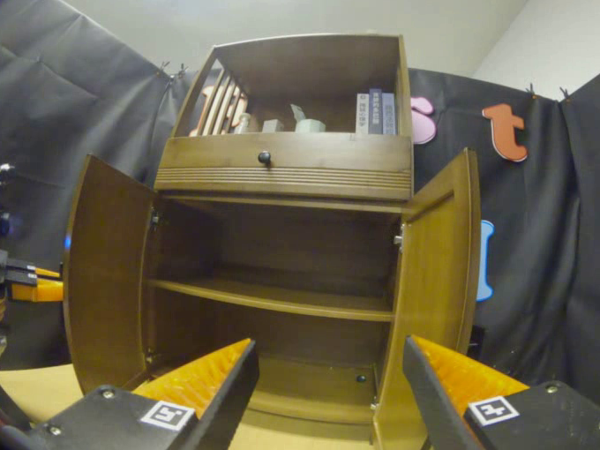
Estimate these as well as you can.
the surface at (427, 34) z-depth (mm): 1775
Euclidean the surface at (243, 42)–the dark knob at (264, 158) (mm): 539
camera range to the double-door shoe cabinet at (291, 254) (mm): 850
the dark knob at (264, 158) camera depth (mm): 521
